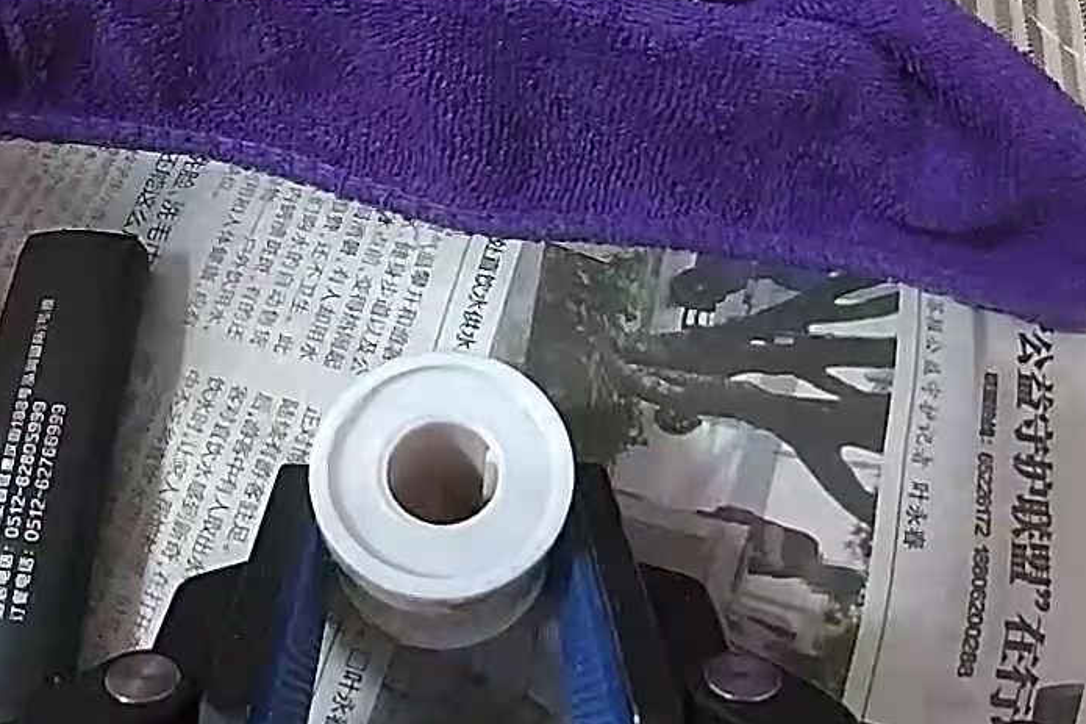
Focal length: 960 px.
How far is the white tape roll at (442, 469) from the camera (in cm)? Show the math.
Real span ≈ 2.8 cm
Opposite edges: (322, 537), (573, 459)
Span in pixels = √((573 - 322)² + (537 - 459)²) = 263 px
Depth = focal length · real span / span in pixels = 960 · 2.8 / 263 = 10.2 cm
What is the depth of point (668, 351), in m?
0.136
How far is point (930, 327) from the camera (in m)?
0.135
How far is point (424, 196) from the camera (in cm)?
14.7
